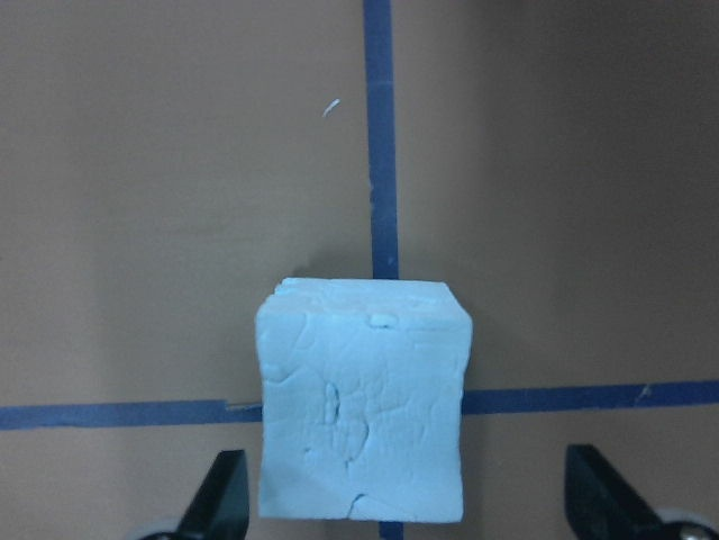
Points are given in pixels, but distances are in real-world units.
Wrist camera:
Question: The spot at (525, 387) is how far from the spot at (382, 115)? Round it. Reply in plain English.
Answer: About 12 centimeters apart.

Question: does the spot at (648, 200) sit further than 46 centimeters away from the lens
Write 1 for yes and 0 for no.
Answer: 0

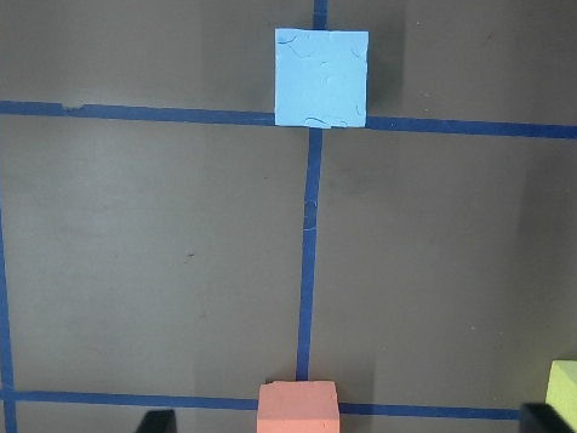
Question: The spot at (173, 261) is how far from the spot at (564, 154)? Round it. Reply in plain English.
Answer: About 31 centimeters apart.

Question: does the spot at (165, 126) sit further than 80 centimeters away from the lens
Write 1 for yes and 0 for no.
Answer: 0

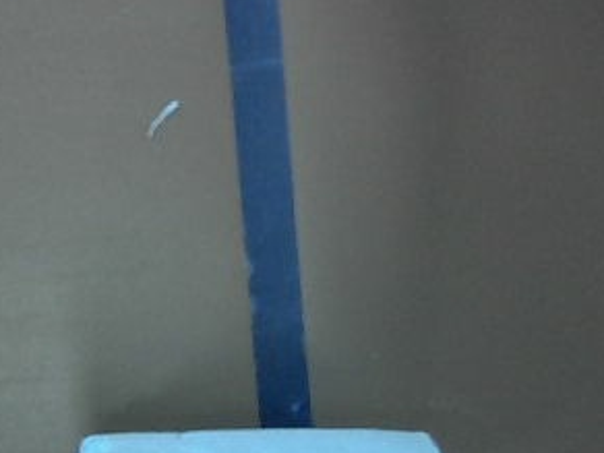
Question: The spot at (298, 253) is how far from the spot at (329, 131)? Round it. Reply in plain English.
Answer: About 2 centimeters apart.

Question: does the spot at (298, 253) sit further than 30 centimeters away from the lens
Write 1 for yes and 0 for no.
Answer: 0

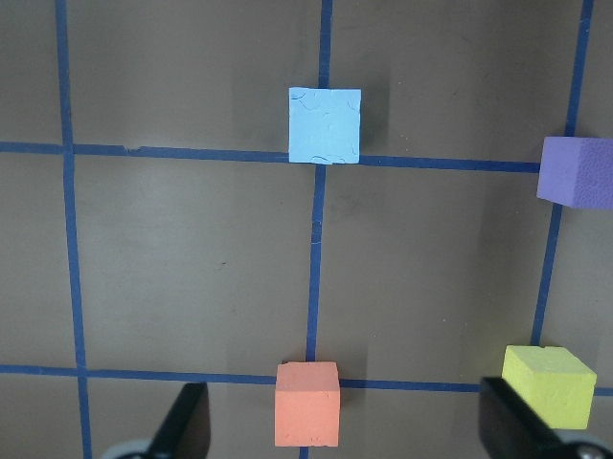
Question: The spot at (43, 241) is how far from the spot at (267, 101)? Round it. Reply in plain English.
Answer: About 27 centimeters apart.

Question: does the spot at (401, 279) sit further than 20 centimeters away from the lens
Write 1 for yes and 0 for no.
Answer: 1

